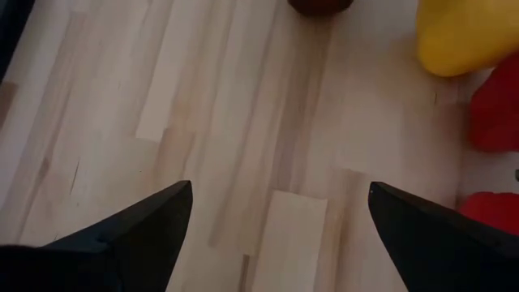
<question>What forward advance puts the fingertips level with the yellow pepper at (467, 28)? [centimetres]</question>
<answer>Roughly 7.2 cm ahead of the tips.</answer>
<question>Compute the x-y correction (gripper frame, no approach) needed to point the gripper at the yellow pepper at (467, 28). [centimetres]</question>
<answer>Shift 11.1 cm to the right and 6.9 cm up.</answer>
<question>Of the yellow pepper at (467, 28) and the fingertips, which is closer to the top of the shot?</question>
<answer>The yellow pepper at (467, 28) is nearer the top of the shot than the fingertips.</answer>
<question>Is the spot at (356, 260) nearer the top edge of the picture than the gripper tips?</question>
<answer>No.</answer>
